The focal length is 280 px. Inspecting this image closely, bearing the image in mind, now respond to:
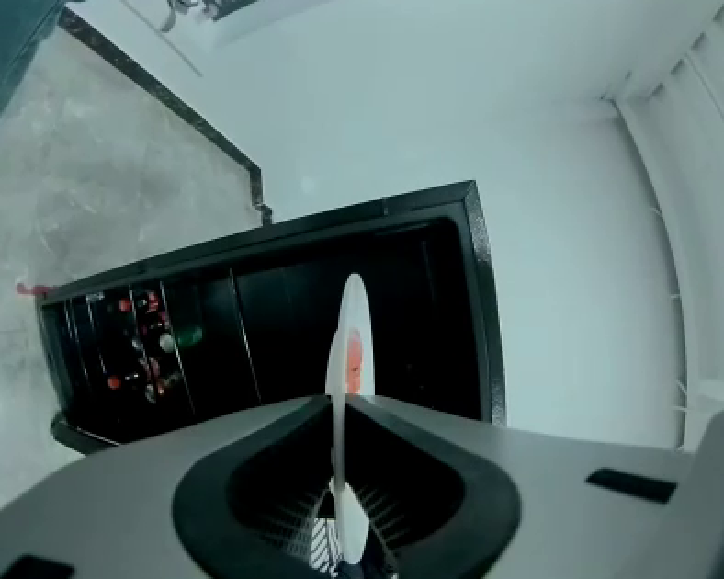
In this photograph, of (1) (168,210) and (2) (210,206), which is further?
(2) (210,206)

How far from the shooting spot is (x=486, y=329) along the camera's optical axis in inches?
11.84

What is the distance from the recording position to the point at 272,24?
2.494 feet

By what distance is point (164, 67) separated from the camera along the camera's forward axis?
78.6 centimetres

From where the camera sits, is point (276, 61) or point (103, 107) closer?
point (103, 107)

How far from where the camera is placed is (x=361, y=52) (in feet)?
3.226

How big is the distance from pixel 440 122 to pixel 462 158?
11.35 inches

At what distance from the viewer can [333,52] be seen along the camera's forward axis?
960mm

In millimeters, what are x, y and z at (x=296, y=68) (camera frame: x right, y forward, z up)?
(-280, 1013, 998)

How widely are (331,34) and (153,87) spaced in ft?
2.760

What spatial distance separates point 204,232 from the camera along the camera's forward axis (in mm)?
1283

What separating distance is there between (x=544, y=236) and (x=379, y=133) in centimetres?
122.5

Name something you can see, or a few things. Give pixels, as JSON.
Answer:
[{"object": "plate", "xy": [351, 351]}]

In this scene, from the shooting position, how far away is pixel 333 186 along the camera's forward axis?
173.8cm

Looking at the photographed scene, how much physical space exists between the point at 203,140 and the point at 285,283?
1.280m

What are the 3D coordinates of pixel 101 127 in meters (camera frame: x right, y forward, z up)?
(-0.951, 0.668, 0.585)

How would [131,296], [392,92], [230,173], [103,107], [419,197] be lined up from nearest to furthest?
[419,197] → [131,296] → [103,107] → [392,92] → [230,173]

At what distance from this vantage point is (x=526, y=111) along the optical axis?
152.6 centimetres
